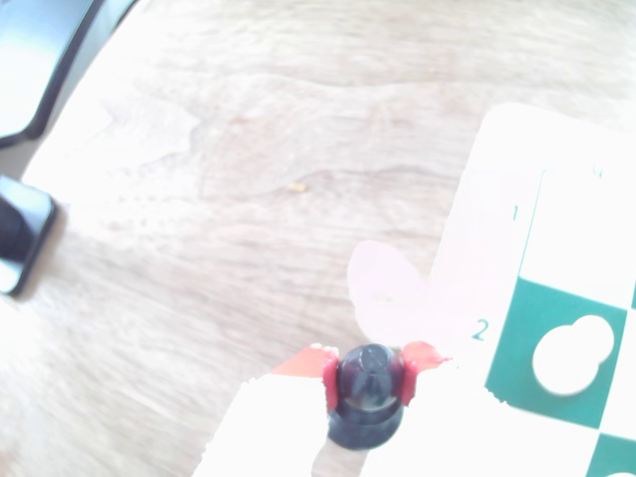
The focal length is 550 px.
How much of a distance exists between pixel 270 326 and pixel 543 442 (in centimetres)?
8.6

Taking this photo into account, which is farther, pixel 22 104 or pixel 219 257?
pixel 22 104

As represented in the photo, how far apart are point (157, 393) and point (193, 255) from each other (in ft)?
0.153

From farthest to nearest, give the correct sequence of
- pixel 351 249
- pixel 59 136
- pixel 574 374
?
pixel 59 136
pixel 351 249
pixel 574 374

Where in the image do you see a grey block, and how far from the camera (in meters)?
(34, 205), 0.193 meters

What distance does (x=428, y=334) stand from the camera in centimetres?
14.7

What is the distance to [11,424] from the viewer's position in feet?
0.537

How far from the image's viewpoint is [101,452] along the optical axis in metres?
0.153

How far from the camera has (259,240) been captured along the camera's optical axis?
171 millimetres

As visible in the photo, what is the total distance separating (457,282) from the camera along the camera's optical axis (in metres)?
0.152

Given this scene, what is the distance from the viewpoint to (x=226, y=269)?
0.557ft

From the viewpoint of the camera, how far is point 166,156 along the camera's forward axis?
194mm

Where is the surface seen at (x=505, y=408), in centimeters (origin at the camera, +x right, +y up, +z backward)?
(5.0, -4.6, -13.4)

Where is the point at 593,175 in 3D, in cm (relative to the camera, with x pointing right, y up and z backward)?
(8.8, 2.1, -15.5)

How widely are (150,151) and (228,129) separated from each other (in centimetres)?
3.2

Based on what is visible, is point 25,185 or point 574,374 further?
point 25,185

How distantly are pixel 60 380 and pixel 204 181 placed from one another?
0.294ft

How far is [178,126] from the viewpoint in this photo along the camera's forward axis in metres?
0.199
